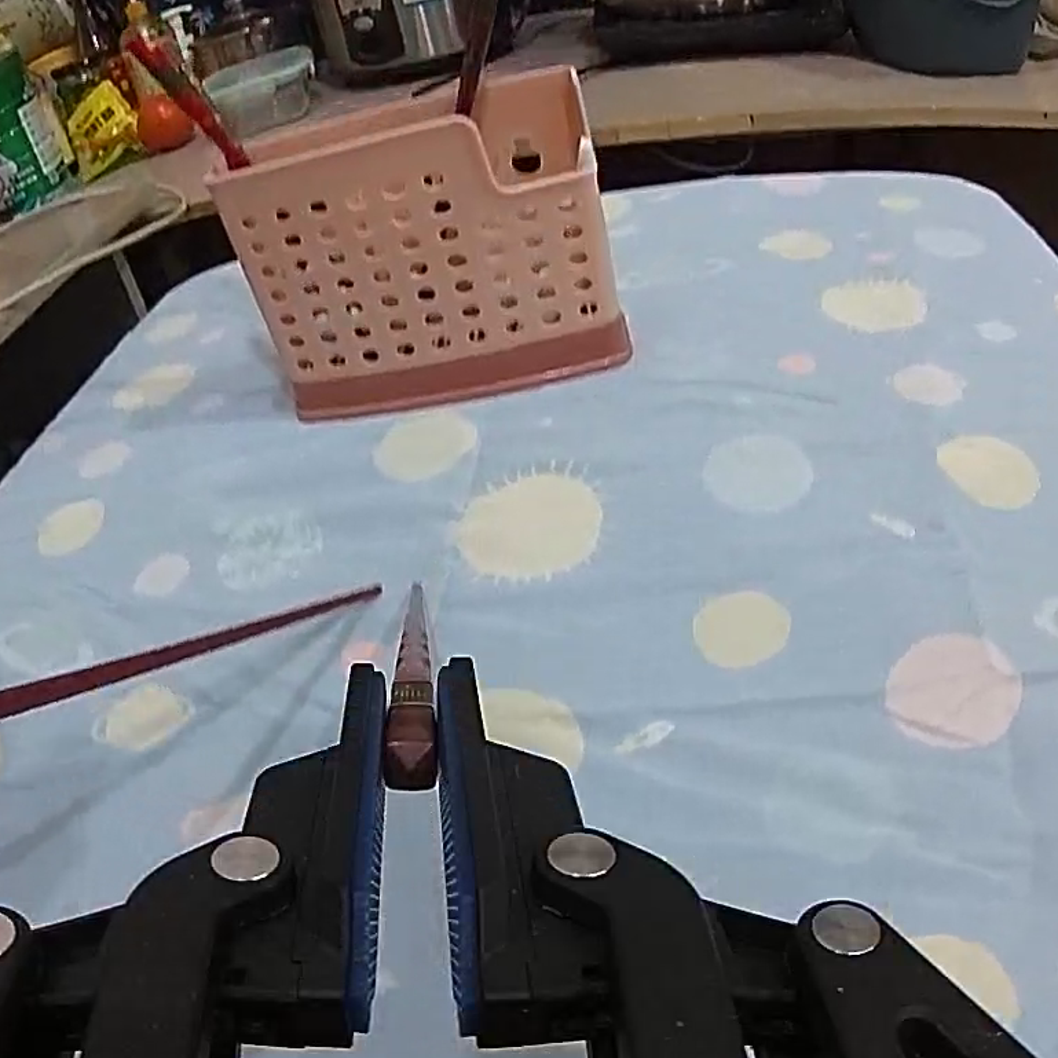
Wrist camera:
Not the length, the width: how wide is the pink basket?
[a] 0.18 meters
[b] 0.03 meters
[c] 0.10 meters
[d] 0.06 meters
a
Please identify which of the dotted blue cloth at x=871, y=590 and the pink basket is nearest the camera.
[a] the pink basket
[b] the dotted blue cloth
b
